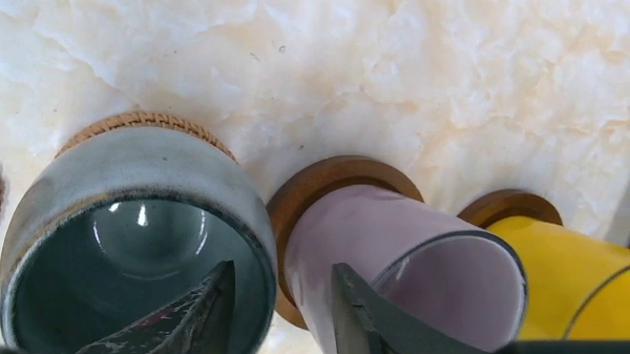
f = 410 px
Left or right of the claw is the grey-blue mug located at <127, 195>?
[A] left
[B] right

[A]

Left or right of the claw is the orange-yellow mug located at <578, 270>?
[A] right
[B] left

[A]

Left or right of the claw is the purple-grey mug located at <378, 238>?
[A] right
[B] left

[A]

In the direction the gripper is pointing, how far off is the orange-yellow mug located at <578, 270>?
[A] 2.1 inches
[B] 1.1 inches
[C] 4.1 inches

[B]

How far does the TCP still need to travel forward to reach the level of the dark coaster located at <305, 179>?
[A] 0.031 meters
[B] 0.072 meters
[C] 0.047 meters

[B]

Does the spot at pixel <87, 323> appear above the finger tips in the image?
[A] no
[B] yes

[A]

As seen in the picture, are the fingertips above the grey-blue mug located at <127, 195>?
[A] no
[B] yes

[A]

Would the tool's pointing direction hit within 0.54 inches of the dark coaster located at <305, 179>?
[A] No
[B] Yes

[A]

